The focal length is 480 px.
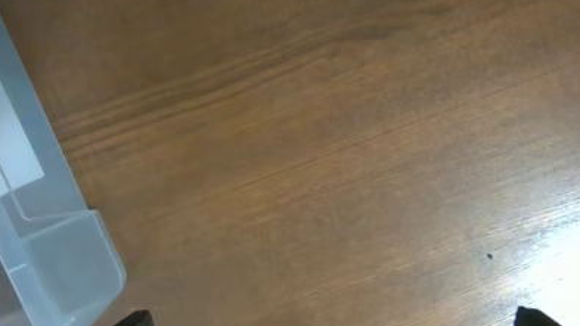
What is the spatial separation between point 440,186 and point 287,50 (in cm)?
16.7

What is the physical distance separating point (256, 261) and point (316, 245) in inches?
2.05

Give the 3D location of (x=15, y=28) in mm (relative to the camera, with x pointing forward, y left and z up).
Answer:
(406, 223, 110)

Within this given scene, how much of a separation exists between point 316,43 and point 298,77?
0.101 feet

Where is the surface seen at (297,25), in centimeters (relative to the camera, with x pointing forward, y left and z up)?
(38.7, -0.7, 11.1)

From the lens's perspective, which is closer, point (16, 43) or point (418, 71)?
point (418, 71)

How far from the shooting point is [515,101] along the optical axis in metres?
0.376

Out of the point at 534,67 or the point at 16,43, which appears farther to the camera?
the point at 16,43

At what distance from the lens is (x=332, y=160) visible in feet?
1.282

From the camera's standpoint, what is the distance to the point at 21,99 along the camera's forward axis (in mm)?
404

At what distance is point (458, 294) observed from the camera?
1.276ft

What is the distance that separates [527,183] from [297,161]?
0.623 feet

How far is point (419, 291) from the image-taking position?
1.285 feet

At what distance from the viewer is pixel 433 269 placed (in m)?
0.389

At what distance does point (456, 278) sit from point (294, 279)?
0.135m

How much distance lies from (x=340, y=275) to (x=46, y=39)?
30.9 cm

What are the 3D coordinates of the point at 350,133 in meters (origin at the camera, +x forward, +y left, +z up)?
(0.388, -0.050, 0.024)

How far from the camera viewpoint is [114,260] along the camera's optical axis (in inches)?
15.93

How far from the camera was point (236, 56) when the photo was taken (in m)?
0.392

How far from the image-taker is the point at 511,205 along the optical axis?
1.250ft
